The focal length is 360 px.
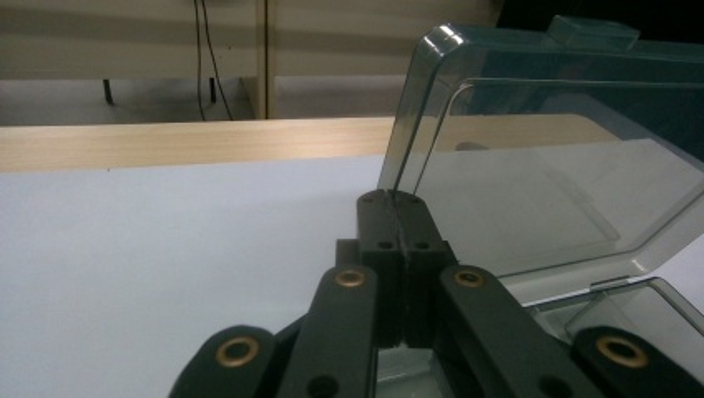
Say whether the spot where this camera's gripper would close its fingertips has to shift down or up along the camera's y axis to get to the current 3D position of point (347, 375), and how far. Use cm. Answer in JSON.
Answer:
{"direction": "down", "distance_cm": 1.7}

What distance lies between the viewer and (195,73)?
1281 mm

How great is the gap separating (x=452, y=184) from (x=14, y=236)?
256mm

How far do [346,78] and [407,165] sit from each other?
6.721 feet

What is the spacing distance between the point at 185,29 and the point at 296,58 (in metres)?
0.405

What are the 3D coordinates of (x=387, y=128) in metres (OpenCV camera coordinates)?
(0.041, -0.083, 0.420)

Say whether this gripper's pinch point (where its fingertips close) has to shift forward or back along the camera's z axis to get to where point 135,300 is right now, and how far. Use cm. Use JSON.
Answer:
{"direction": "forward", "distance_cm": 8.4}

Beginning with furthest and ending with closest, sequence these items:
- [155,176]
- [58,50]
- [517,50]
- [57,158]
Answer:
[58,50] > [57,158] > [155,176] > [517,50]

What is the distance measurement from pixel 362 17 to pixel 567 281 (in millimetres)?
1414

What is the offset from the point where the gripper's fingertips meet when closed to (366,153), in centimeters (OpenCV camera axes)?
(0.5, -5.6, 26.3)

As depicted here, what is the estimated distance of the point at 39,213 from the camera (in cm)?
23.2

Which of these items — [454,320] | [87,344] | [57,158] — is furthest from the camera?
[57,158]

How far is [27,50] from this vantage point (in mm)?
1068

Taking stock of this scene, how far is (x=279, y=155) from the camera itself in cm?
35.2

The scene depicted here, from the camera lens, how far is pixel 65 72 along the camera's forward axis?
3.727 feet

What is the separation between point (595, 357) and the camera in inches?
2.08

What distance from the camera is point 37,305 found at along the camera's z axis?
188 mm

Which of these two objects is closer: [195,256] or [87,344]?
[87,344]

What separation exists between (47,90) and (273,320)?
1927 millimetres

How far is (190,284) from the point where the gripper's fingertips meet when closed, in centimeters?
14.8

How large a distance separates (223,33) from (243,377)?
1398mm

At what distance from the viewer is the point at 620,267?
21.8 cm

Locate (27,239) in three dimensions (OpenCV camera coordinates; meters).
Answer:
(-0.196, 0.024, 0.216)

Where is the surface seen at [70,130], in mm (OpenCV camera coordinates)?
(-261, -65, 331)

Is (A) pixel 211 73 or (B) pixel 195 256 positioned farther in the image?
(A) pixel 211 73

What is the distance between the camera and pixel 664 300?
0.678 ft

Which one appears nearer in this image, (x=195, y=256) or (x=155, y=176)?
(x=195, y=256)
